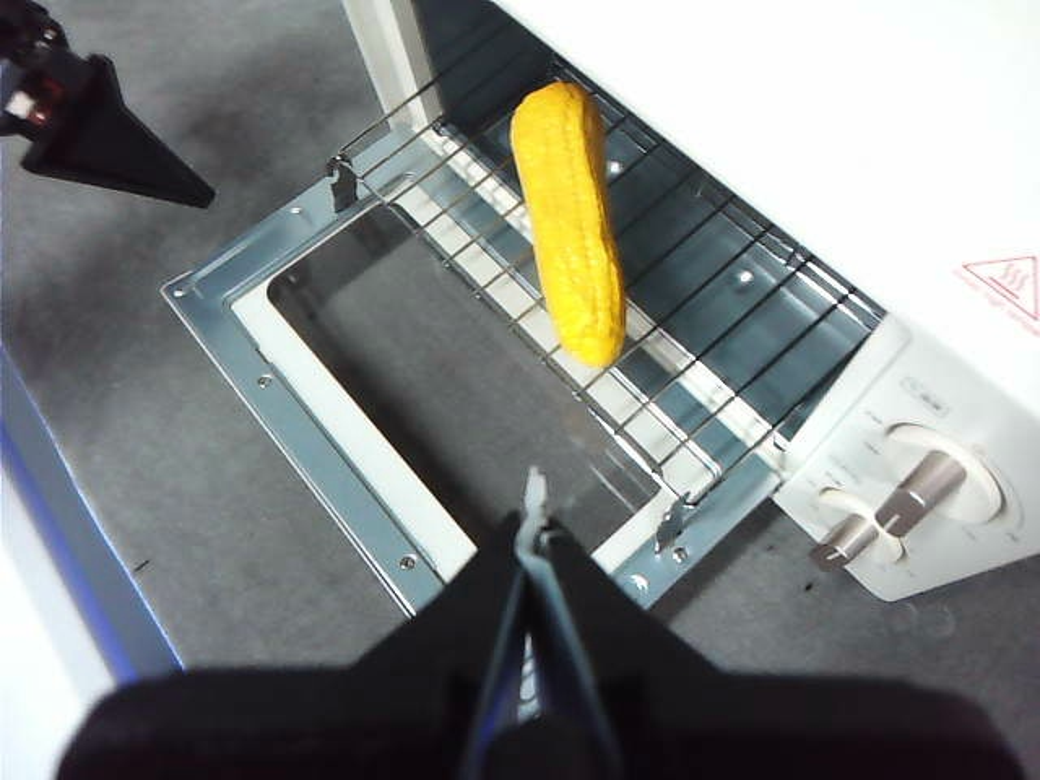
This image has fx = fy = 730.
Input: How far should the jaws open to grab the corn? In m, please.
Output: 0.035
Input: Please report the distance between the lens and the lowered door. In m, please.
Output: 0.356
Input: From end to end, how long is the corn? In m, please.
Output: 0.127
